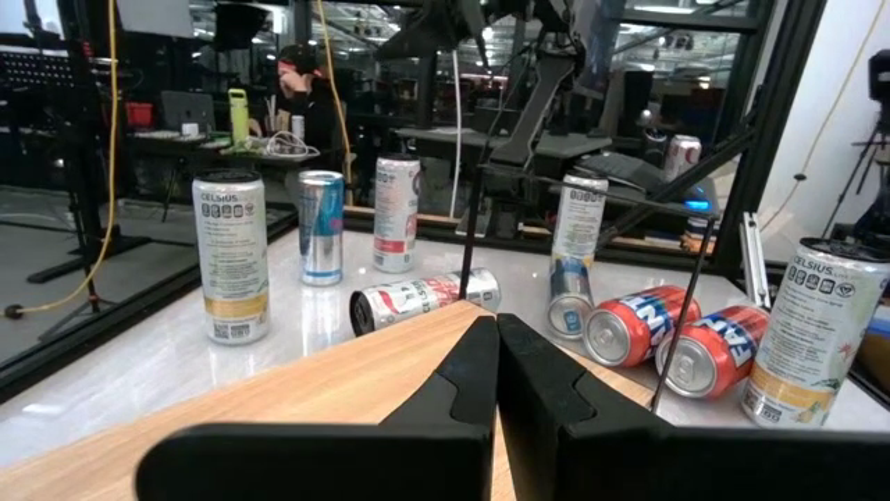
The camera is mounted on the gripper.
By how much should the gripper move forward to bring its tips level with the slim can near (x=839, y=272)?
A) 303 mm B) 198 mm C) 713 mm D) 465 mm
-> B
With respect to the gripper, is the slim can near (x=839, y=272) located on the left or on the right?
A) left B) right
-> B
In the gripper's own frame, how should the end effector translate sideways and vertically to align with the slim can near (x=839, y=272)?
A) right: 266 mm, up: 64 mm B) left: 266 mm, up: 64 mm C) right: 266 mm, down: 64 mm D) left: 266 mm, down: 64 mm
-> C
